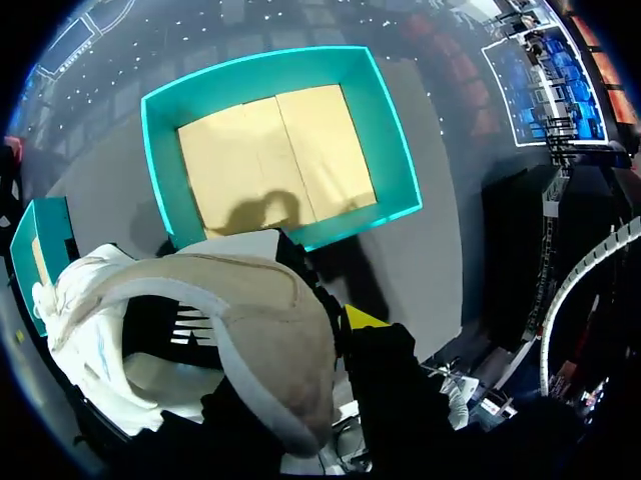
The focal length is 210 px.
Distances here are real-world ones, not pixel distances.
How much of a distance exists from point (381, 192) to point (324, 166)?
126mm

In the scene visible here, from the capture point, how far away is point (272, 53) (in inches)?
8.74

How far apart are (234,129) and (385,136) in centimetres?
27.5

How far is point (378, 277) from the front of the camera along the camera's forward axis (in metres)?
0.48

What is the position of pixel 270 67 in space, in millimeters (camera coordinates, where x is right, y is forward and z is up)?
(-85, 255, 257)

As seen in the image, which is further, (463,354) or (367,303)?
(463,354)

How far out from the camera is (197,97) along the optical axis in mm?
249

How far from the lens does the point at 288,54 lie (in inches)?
9.20

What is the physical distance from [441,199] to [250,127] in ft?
1.63

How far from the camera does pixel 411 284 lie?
520 millimetres

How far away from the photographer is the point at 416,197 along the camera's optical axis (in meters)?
0.32

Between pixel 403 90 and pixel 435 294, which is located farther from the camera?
pixel 435 294

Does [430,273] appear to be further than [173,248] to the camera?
Yes

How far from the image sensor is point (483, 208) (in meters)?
1.50

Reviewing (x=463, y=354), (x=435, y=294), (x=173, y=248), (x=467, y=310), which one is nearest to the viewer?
(x=173, y=248)

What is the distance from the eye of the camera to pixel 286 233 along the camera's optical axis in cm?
39.3

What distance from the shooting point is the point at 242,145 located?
0.35m

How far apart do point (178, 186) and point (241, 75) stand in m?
0.20

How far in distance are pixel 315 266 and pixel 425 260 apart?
30.2 cm

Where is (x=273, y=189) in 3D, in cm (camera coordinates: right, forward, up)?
(-9.4, 38.1, 7.6)

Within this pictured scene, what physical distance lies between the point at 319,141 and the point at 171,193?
28.5cm

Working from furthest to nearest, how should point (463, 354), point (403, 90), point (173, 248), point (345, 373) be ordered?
point (463, 354), point (345, 373), point (403, 90), point (173, 248)

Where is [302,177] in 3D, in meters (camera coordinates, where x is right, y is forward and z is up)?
(-0.042, 0.393, 0.100)
